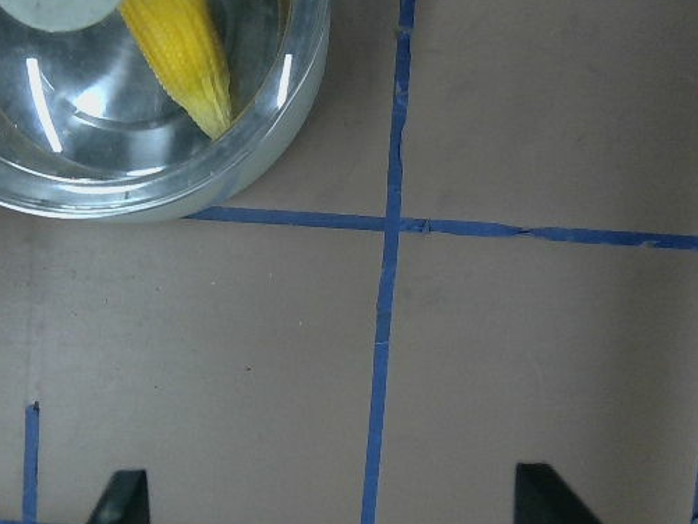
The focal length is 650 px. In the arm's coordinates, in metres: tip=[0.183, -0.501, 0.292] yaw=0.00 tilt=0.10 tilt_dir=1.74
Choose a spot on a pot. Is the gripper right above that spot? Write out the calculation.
Pot: at (49, 124)
Where the gripper would land: (306, 327)
Error right in the image ≈ -0.155 m
Error up in the image ≈ 0.136 m
Image right, in the arm's axes = (cos(yaw), sin(yaw)) = (cos(0.00), sin(0.00)) = (1.000, 0.000)
Image up, in the arm's axes = (-sin(yaw), cos(yaw)) = (0.000, 1.000)
Move = error right × image right + error up × image up = -0.155 × (1.000, 0.000) + 0.136 × (0.000, 1.000) = (-0.155, 0.136) m
Goal = tip + move = (0.183, -0.501) + (-0.155, 0.136) = (0.028, -0.365) m
Length of the move = √((-0.155)² + 0.136²) = 0.206 m
Lined up (within 0.02 m)? 0.206 ≥ 0.02, so no
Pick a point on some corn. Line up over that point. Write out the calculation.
Corn: at (163, 10)
Where the gripper would land: (306, 327)
Error right in the image ≈ -0.074 m
Error up in the image ≈ 0.187 m
Image right, in the arm's axes = (cos(yaw), sin(yaw)) = (cos(0.00), sin(0.00)) = (1.000, 0.000)
Image up, in the arm's axes = (-sin(yaw), cos(yaw)) = (0.000, 1.000)
Move = error right × image right + error up × image up = -0.074 × (1.000, 0.000) + 0.187 × (0.000, 1.000) = (-0.074, 0.187) m
Goal = tip + move = (0.183, -0.501) + (-0.074, 0.187) = (0.109, -0.314) m
Length of the move = √((-0.074)² + 0.187²) = 0.201 m
Lined up to begin with (within 0.02 m)? 0.201 ≥ 0.02, so no
